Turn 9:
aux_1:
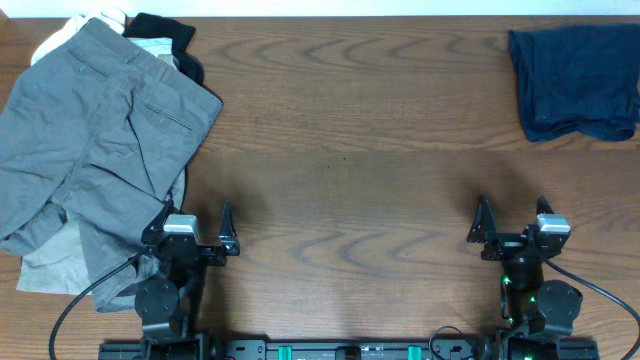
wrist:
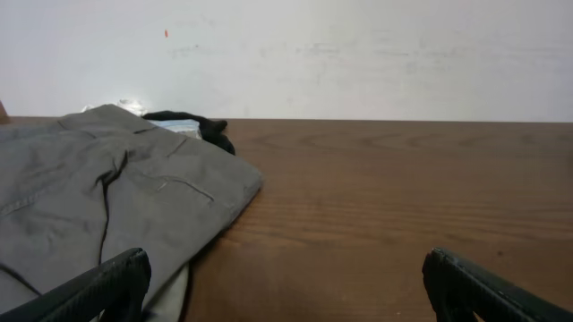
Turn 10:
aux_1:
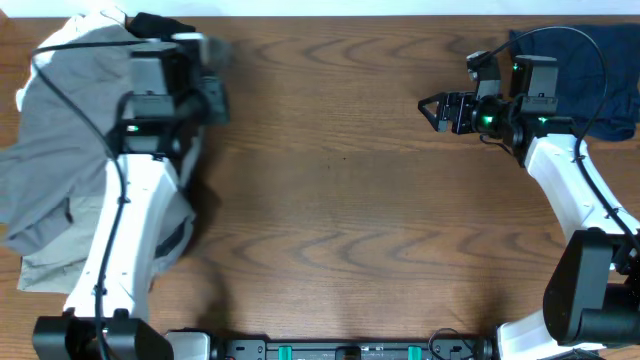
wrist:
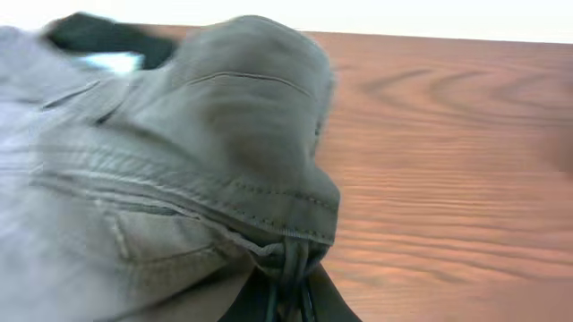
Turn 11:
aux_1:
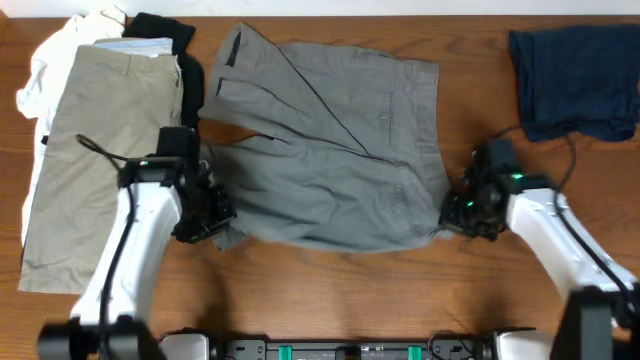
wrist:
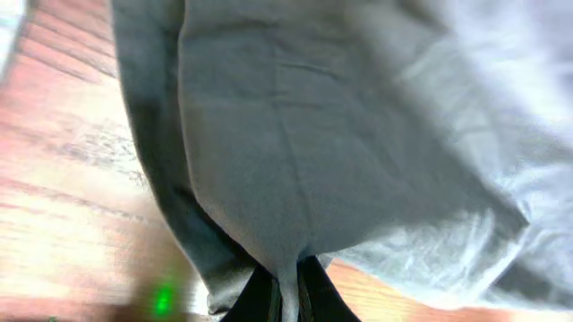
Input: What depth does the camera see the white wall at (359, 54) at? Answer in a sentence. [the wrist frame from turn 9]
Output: Its depth is about 56.2 cm.
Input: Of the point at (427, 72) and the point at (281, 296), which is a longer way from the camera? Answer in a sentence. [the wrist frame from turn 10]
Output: It would be the point at (427, 72).
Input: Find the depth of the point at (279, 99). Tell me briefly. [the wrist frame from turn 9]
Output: 60.2 cm from the camera.
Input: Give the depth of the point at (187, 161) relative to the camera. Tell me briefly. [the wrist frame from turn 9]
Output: Close to 39.0 cm.
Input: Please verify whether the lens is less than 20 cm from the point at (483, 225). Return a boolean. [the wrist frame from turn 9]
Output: false
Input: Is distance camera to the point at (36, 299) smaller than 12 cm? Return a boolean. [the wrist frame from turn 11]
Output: false
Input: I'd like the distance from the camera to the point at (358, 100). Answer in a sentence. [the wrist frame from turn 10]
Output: The depth is 39.3 cm.
